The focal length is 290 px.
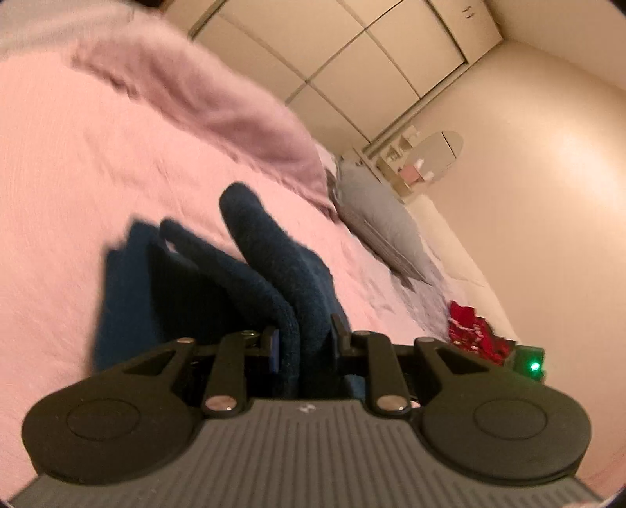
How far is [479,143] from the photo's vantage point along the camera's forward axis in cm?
165.3

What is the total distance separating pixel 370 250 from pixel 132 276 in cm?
72.4

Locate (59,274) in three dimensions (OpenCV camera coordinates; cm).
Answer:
(-18.4, 1.6, 16.2)

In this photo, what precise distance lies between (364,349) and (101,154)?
356mm

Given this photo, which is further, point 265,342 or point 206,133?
point 206,133

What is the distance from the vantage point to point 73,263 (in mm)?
178

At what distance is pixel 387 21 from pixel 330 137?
105.0 centimetres

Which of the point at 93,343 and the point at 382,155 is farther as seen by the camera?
the point at 382,155

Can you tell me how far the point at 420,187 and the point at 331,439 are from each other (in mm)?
2012

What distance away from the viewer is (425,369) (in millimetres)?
78

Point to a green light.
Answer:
(534, 366)

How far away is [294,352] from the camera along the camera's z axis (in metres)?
0.116

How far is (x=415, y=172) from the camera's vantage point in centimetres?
186.3

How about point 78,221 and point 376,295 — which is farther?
point 376,295

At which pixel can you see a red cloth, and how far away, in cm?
[473, 332], 86.4 cm

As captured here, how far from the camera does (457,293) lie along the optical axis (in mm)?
1095

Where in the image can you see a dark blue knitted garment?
(250,274)

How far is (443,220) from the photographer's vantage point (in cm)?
153.9

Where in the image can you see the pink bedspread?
(78,203)

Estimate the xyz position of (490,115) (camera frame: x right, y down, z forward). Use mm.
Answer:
(1361, -1004, 1659)

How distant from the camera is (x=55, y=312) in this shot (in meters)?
0.144
